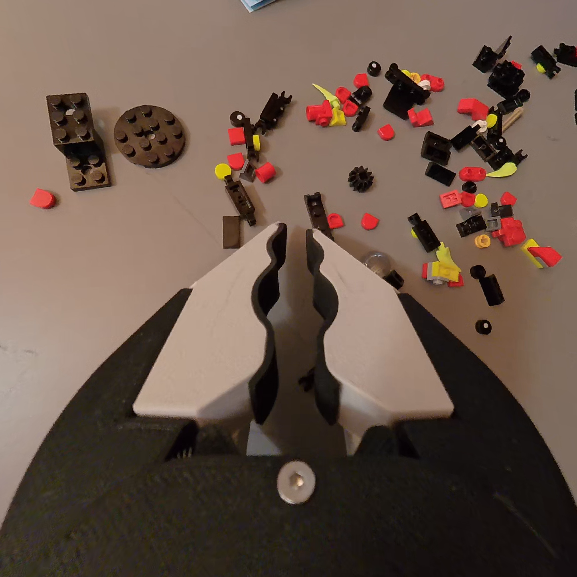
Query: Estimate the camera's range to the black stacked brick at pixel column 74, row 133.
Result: 0.140 m.
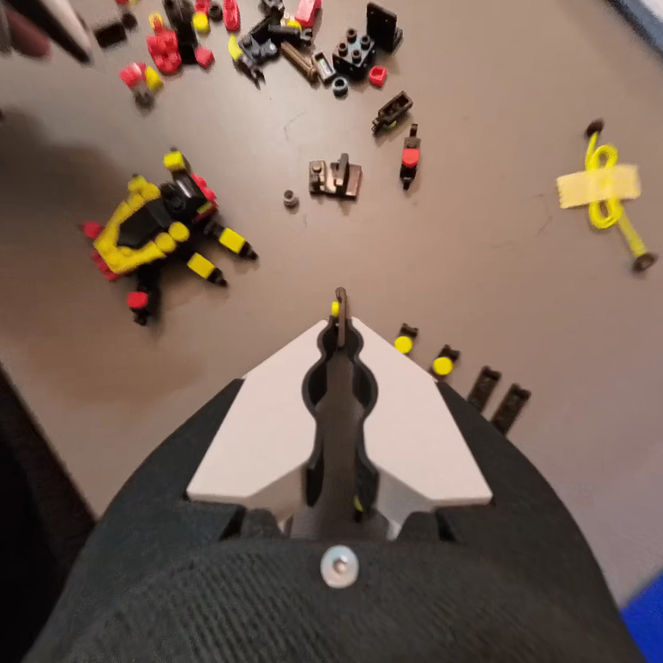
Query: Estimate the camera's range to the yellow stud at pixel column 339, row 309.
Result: 0.151 m.
